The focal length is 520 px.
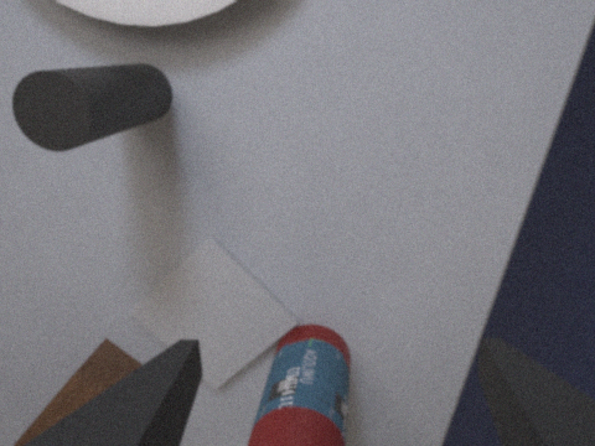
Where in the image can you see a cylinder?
(88, 103)

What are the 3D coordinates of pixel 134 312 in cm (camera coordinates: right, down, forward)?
(-8.8, 4.9, 29.0)

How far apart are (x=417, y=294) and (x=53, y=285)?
198mm

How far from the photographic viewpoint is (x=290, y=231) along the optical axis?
0.268 metres

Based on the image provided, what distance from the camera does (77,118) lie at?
182 millimetres

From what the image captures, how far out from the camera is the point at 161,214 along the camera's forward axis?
27.5 cm

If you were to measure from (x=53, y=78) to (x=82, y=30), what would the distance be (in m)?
0.084

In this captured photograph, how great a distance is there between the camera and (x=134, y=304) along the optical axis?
29.4cm

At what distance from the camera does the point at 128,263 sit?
0.940ft

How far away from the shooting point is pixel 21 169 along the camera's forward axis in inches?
10.89

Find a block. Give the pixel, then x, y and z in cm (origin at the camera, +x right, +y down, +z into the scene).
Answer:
(83, 385), at (-10.8, 8.3, 27.2)

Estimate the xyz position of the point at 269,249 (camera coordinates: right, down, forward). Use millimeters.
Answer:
(-14, 14, 273)

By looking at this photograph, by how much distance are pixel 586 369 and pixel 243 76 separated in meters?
1.101

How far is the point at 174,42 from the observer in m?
0.246

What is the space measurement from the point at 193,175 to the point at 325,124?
0.071 meters

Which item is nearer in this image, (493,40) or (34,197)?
(493,40)

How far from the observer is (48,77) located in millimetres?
179

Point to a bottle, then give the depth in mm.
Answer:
(305, 390), 230 mm

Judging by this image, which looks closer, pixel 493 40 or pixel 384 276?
pixel 493 40
